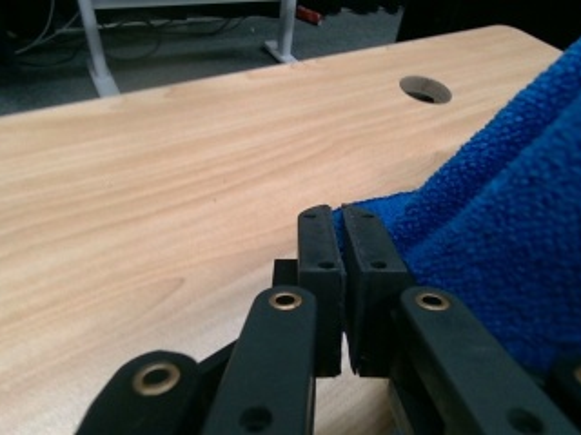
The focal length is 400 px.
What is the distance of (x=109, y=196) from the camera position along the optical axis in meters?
0.23

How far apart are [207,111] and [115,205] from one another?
0.11 metres

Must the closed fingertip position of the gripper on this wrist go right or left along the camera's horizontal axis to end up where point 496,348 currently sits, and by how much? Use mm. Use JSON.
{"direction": "right", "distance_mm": 19}

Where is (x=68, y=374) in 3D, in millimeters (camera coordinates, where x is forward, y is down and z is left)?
(162, 65, 91)

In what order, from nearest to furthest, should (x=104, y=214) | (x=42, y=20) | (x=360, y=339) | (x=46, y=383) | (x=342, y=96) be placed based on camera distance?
(x=360, y=339)
(x=46, y=383)
(x=104, y=214)
(x=342, y=96)
(x=42, y=20)

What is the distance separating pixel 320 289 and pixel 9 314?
16.6 cm

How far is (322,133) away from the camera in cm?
29.8

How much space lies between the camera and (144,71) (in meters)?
1.51

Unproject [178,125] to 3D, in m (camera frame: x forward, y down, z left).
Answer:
(0.282, -0.065, 0.079)

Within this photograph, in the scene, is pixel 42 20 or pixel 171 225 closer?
pixel 171 225

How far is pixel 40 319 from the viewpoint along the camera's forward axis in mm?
176

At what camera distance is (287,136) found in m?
0.29

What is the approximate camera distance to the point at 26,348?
0.17 m

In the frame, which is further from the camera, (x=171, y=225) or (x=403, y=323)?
(x=171, y=225)

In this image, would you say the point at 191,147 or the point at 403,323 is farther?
the point at 191,147

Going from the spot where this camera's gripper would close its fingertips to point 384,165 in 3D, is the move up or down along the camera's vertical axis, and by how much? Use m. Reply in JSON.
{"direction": "up", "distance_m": 0.044}

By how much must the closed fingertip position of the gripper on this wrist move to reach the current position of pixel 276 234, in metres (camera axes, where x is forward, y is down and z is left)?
(0.112, 0.002, 0.019)

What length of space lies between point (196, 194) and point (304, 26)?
2042 millimetres

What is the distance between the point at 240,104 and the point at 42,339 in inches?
8.29

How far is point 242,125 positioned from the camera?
29.1cm

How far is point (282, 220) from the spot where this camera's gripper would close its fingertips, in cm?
12.2

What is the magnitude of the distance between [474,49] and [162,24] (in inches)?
67.16

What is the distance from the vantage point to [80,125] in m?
0.27

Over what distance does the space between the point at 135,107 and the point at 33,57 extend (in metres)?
1.55

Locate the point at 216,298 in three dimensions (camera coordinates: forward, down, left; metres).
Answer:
(0.194, 0.040, 0.036)

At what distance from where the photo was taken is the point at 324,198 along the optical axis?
251 millimetres

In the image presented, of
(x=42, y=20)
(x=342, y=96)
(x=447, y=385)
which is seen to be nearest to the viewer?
(x=447, y=385)
